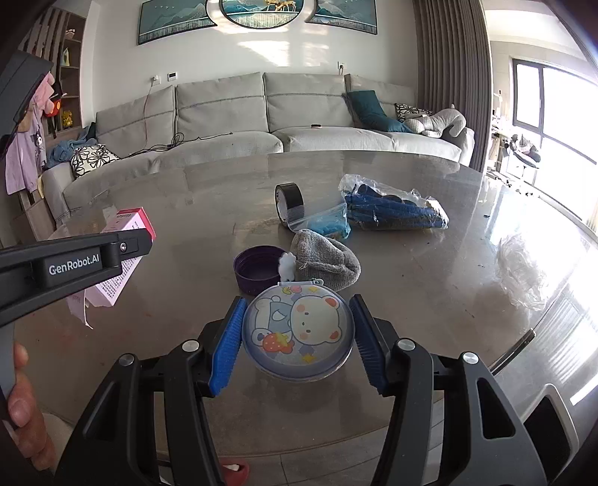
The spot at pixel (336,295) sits 112 millimetres from the camera.
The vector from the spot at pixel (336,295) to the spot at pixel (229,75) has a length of 2211 millimetres.
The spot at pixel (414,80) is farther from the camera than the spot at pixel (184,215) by 1592 millimetres.
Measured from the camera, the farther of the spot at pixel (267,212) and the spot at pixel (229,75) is the spot at pixel (229,75).
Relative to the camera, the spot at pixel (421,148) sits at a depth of 1385 millimetres.
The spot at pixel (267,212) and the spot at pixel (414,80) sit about 2823 millimetres from each other.
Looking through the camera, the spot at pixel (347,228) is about 229 millimetres away.
